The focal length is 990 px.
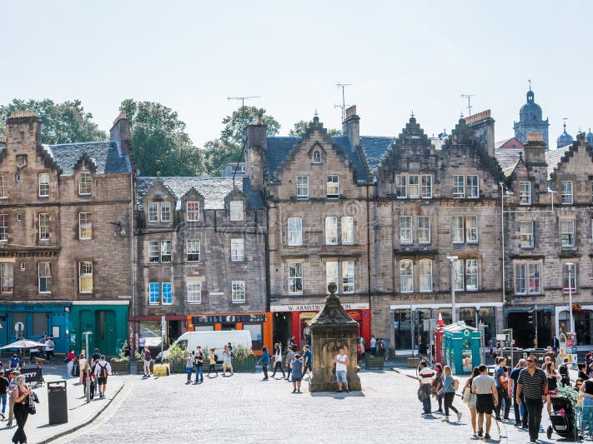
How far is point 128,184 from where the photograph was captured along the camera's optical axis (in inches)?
2285

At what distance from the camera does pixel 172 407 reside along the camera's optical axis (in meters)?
33.5

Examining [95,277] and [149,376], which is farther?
[95,277]

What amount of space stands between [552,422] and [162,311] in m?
35.7

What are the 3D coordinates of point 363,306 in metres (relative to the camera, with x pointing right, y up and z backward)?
(3.92, -5.00, -58.05)

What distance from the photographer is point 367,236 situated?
5823 centimetres

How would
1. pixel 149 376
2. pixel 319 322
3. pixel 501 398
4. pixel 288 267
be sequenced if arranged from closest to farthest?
pixel 501 398 < pixel 319 322 < pixel 149 376 < pixel 288 267

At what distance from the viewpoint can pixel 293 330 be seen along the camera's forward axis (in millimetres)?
57626

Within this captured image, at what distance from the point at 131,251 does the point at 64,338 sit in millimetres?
6545

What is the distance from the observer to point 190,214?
2279 inches

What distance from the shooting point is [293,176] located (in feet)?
190

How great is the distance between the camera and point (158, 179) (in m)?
58.0

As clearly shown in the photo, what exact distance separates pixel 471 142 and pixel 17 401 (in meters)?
39.7

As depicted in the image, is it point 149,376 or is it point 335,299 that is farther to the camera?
point 149,376

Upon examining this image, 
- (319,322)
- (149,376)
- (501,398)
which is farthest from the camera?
(149,376)

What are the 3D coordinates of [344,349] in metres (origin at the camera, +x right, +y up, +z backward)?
(1.78, -4.77, -36.93)

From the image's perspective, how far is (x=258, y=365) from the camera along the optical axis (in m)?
52.1

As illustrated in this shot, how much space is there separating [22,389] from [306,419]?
845cm

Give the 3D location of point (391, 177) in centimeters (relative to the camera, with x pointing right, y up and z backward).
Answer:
(565, 267, -5864)

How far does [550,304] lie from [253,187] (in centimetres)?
1921

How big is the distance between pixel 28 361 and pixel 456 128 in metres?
28.2

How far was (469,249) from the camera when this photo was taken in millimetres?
58992

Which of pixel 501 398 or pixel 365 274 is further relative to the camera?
pixel 365 274
